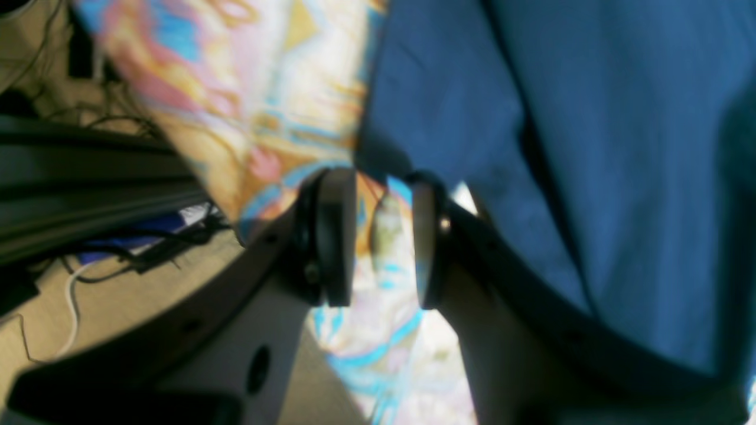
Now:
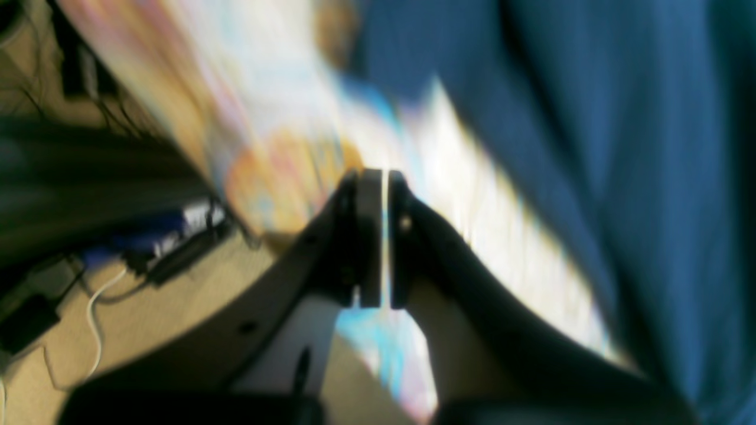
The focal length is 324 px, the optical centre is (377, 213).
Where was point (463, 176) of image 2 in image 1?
hidden
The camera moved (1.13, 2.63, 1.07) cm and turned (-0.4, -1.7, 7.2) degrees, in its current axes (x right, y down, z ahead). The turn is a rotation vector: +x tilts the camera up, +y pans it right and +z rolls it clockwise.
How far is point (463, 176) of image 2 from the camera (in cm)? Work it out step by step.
Same point in image 1: hidden, so can't triangulate
Estimated depth ~ 13.7 cm
